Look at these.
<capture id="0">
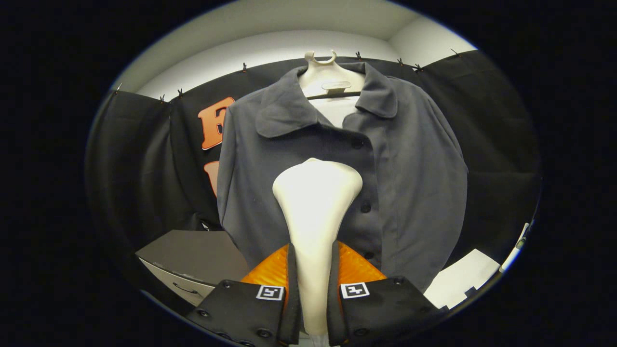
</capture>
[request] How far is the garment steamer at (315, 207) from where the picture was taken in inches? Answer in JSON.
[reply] {"value_in": 5.7}
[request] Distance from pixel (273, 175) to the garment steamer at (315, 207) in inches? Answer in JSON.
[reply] {"value_in": 3.5}
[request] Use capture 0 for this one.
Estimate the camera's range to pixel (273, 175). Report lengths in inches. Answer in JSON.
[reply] {"value_in": 8.0}
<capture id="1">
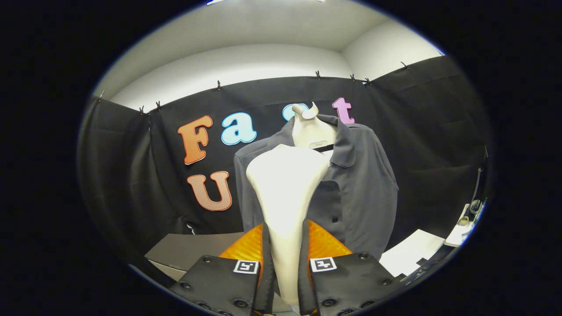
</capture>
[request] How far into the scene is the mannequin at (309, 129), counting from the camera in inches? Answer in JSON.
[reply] {"value_in": 13.5}
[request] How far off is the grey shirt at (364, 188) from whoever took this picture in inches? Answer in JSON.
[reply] {"value_in": 12.7}
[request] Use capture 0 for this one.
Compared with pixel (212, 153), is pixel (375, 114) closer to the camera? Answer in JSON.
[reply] {"value": true}
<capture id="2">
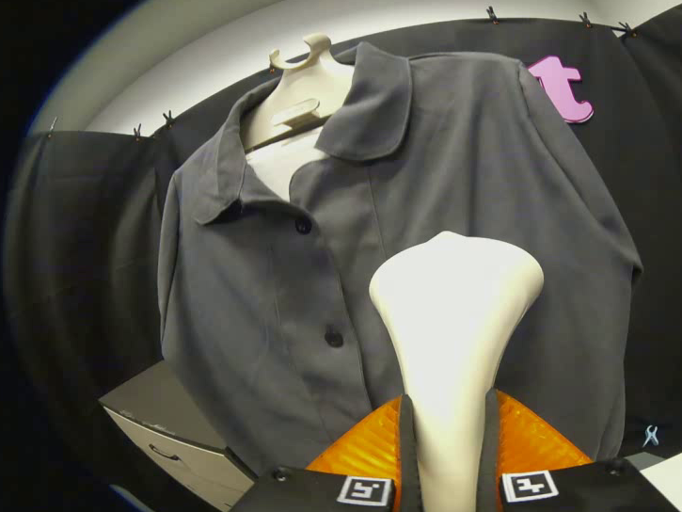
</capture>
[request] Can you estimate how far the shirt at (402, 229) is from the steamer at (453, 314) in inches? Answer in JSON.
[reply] {"value_in": 3.7}
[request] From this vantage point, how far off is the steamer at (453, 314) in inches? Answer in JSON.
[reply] {"value_in": 5.3}
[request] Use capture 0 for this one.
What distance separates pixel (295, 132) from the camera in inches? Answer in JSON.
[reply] {"value_in": 8.1}
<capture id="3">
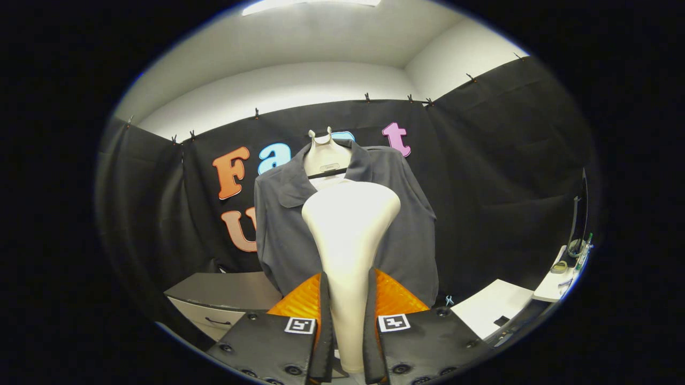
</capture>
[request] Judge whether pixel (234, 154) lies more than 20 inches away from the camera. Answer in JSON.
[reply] {"value": true}
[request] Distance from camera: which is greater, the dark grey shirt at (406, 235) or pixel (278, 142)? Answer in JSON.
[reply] {"value": "pixel (278, 142)"}
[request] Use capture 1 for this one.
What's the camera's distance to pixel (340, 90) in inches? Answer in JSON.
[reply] {"value_in": 41.6}
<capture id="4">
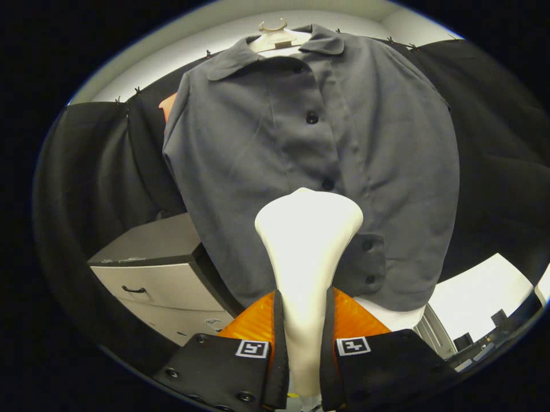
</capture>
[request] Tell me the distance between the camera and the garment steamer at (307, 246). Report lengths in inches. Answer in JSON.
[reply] {"value_in": 5.6}
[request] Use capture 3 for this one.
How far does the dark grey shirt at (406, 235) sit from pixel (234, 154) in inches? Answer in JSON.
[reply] {"value_in": 44.2}
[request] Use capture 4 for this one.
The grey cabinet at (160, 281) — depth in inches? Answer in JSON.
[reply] {"value_in": 12.7}
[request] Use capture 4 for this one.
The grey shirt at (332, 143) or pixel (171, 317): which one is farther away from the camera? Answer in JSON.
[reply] {"value": "pixel (171, 317)"}
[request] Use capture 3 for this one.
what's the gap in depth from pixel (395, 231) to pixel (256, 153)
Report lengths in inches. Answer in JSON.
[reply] {"value_in": 22.3}
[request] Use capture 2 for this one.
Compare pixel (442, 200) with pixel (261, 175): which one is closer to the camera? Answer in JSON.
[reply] {"value": "pixel (442, 200)"}
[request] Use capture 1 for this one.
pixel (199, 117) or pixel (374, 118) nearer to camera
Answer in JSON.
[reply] {"value": "pixel (199, 117)"}
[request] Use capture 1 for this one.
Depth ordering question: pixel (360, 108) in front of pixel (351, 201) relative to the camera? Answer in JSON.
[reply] {"value": false}
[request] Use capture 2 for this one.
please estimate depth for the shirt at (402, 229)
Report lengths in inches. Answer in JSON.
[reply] {"value_in": 8.3}
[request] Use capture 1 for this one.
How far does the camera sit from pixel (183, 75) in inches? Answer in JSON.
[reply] {"value_in": 39.0}
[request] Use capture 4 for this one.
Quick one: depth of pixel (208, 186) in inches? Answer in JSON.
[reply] {"value_in": 10.1}
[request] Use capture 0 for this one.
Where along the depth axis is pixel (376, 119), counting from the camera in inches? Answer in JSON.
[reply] {"value_in": 8.4}
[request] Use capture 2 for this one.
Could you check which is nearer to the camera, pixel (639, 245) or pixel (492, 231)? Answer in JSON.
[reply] {"value": "pixel (492, 231)"}
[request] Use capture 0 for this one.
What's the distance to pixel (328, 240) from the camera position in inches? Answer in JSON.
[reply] {"value_in": 5.0}
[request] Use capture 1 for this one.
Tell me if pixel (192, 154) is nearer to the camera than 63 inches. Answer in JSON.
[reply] {"value": true}
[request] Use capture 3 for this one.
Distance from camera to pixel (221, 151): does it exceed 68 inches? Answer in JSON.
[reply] {"value": false}
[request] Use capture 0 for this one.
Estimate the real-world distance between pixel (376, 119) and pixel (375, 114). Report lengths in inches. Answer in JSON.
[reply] {"value_in": 0.4}
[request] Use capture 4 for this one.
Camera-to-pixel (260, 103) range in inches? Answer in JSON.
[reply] {"value_in": 8.8}
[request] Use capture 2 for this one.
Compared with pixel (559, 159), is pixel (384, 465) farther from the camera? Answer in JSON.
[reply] {"value": false}
